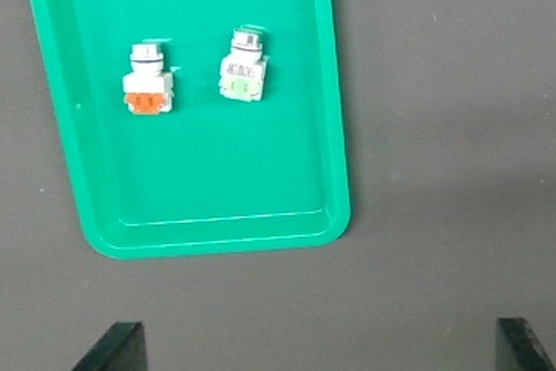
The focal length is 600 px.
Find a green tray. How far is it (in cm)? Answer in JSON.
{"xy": [221, 173], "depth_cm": 59.7}
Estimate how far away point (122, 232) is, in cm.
60.1
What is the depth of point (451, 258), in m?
0.622
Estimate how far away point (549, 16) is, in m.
0.554
